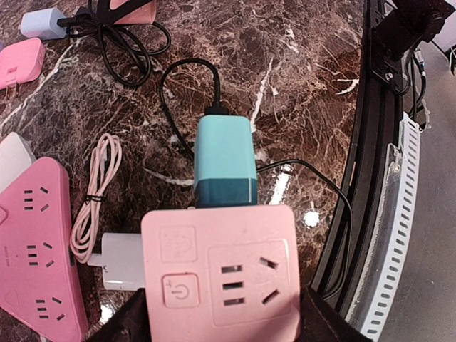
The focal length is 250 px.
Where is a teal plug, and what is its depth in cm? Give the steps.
Location: (225, 167)
Endpoints: (194, 161), (254, 161)
Span in pixels = 254 - 194 = 60 px
Actual span ≈ 2.7 cm
Depth = focal length · actual span / span in pixels = 250 · 2.7 / 60 = 11.2 cm
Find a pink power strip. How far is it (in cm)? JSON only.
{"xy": [222, 271], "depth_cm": 7.9}
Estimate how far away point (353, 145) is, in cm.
24.7
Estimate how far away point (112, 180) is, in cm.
19.4
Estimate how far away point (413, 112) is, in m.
0.288
